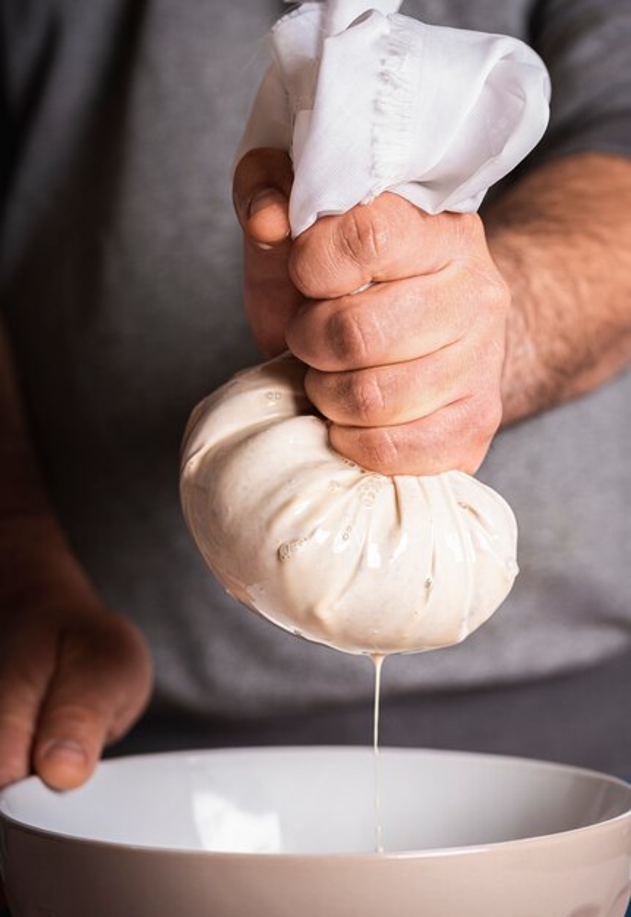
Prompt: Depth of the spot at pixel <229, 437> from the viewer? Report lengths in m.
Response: 0.635 m

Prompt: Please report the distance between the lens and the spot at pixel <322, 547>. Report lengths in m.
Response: 0.604 m

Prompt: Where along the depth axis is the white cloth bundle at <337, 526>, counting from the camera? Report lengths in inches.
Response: 23.8 in

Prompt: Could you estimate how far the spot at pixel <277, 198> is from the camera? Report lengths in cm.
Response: 61.6 cm

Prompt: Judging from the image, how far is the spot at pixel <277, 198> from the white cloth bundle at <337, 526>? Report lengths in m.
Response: 0.110 m

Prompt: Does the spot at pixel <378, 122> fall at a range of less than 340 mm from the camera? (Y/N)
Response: N

